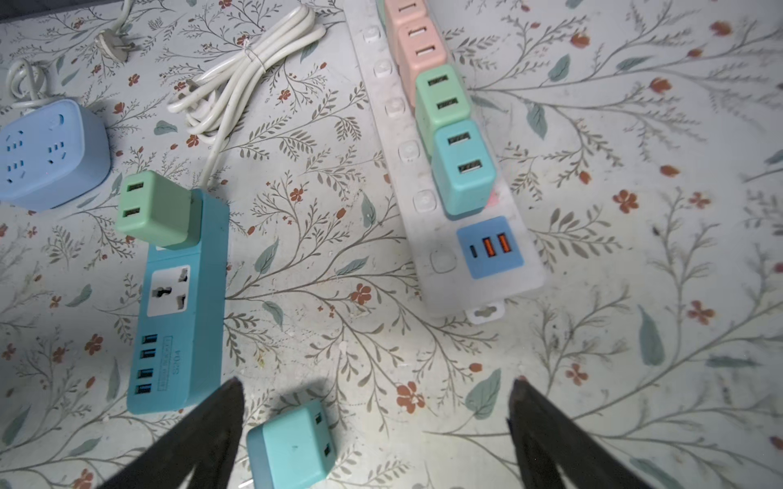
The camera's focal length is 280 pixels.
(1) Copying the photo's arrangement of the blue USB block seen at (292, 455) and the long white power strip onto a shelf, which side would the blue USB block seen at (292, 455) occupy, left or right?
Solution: Left.
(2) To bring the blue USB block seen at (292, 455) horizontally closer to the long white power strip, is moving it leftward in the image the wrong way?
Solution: Yes.
